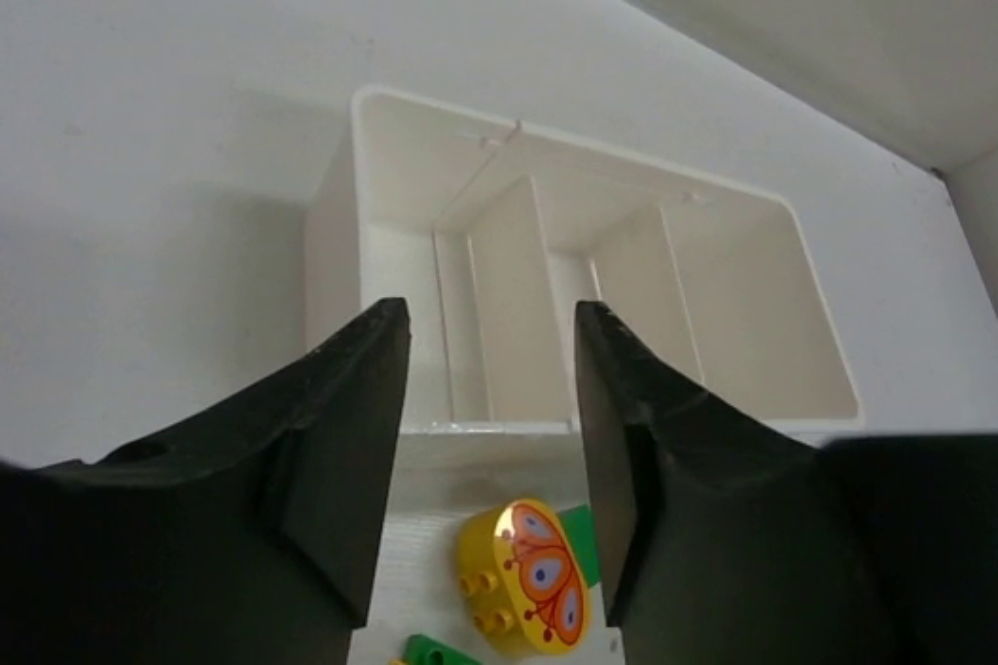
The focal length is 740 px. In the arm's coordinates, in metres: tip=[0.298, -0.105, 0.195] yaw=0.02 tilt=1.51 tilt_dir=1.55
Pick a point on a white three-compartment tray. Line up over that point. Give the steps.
White three-compartment tray: at (491, 220)
Spot straight below the gripper: (242, 522)
Error right in the picture ≈ 0.087 m
Error up in the picture ≈ 0.156 m
Picture right, in the arm's axes = (cos(yaw), sin(yaw)) = (cos(0.02), sin(0.02)) = (1.000, 0.020)
Picture up, in the arm's axes = (-sin(yaw), cos(yaw)) = (-0.020, 1.000)
Move = error right * picture right + error up * picture up = 0.087 * (1.000, 0.020) + 0.156 * (-0.020, 1.000) = (0.084, 0.158) m
Target = tip + move = (0.298, -0.105) + (0.084, 0.158) = (0.382, 0.053) m
Length of the move = sqrt(0.084^2 + 0.158^2) = 0.179 m
Lined up before moving (within 0.02 m)? 0.179 >= 0.02, so no
